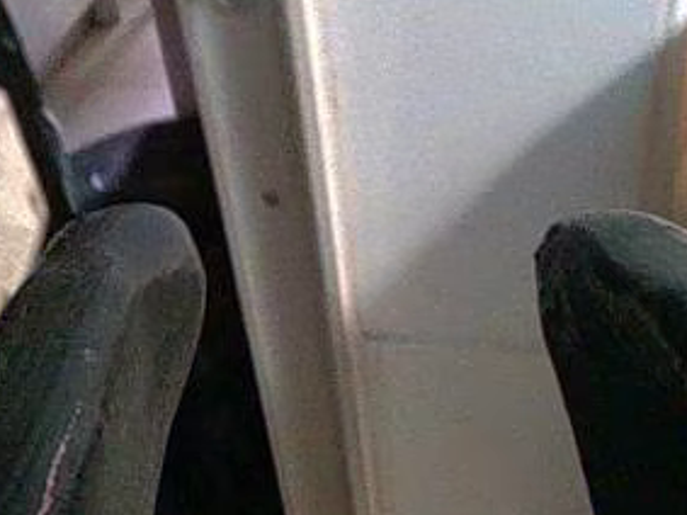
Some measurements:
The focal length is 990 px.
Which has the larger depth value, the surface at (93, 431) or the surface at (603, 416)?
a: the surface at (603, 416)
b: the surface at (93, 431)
a
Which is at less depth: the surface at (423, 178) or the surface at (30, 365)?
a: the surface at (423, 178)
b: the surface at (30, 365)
b
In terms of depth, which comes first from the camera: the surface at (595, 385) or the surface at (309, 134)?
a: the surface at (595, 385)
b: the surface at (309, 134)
a
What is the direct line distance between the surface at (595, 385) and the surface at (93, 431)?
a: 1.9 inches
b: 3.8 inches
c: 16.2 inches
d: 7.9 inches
a
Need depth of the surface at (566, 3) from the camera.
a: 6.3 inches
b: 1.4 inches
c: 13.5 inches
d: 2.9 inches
c
